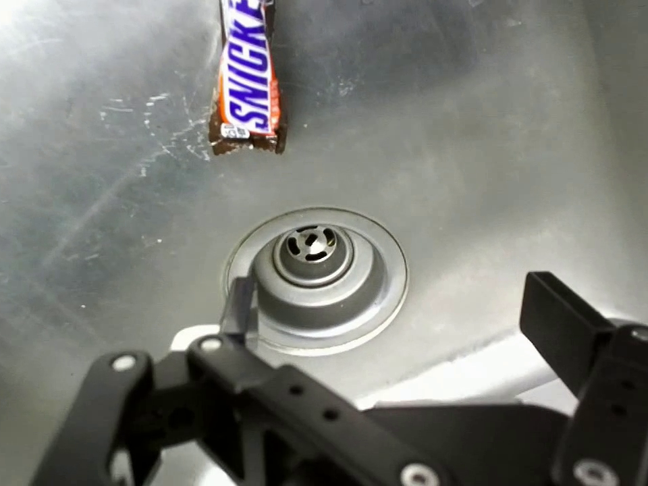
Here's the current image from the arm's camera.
**Question:** How far is the point at <187, 136> from where the picture was taken in m? Round it. Tell me briefly.
**Answer:** About 0.24 metres.

**Question:** Do you think the point at <343, 245> or the point at <217, 218> is closer to the camera? Answer in a sentence.
**Answer:** The point at <217, 218> is in front.

**Question:** How far from the camera would you say the point at <92, 314> is in m? Round it. Tell me briefly.
**Answer:** Roughly 0.30 metres from the viewpoint.

**Question:** What's the depth of the point at <318, 397> in this frame in m? Round it. Answer in a sentence.
**Answer:** I'd estimate 0.09 metres.

**Question:** Tell me the distance from the viewpoint to the point at <71, 67>. Answer in m. Round it. Answer in a sentence.
**Answer:** That's 0.22 metres.

